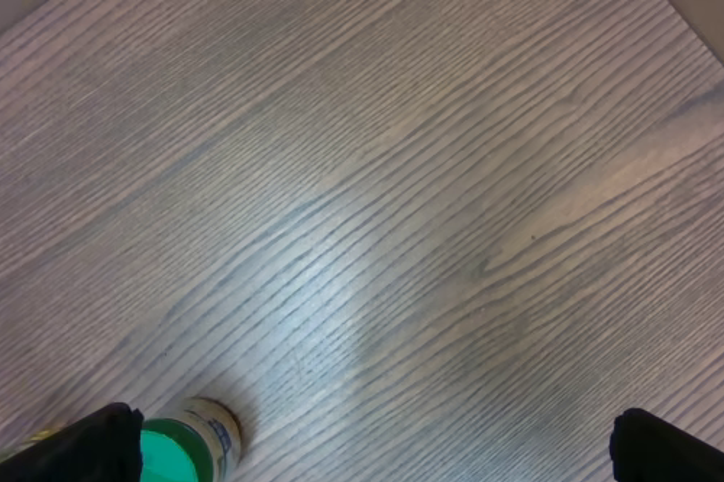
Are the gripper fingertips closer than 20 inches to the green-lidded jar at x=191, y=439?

Yes.

